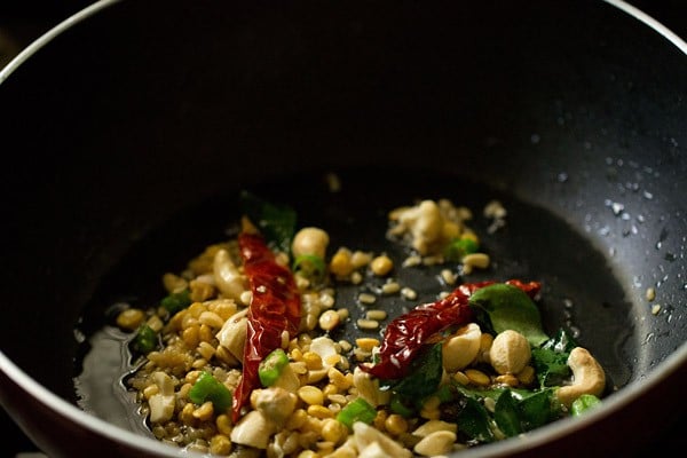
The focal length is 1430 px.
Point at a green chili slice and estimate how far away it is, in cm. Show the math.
Pixel: (211, 392)
Endpoints: (194, 384), (230, 402)
Size in pixels = √((230 − 194)² + (402 − 384)²) = 40 px
True size ≈ 1.5 cm
Depth = focal length × true size / size in pixels = 1430 × 1.5 / 40 = 53.6 cm
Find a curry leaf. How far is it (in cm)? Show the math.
Pixel: (510, 310)
Endpoints: (478, 290), (547, 336)
Size in pixels = √((547 − 478)² + (336 − 290)²) = 83 px
True size ≈ 3.2 cm
Depth = focal length × true size / size in pixels = 1430 × 3.2 / 83 = 55.1 cm
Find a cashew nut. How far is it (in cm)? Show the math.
Pixel: (582, 377)
Endpoints: (568, 407), (590, 354)
Size in pixels = √((590 − 568)² + (407 − 354)²) = 57 px
True size ≈ 2.1 cm
Depth = focal length × true size / size in pixels = 1430 × 2.1 / 57 = 52.7 cm
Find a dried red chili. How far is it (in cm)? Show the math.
Pixel: (263, 313)
Endpoints: (236, 420), (263, 239)
Size in pixels = √((263 − 236)² + (420 − 239)²) = 183 px
True size ≈ 7.0 cm
Depth = focal length × true size / size in pixels = 1430 × 7.0 / 183 = 54.7 cm
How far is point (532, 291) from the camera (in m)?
0.559
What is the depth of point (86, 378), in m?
0.543
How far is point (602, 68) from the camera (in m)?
0.586
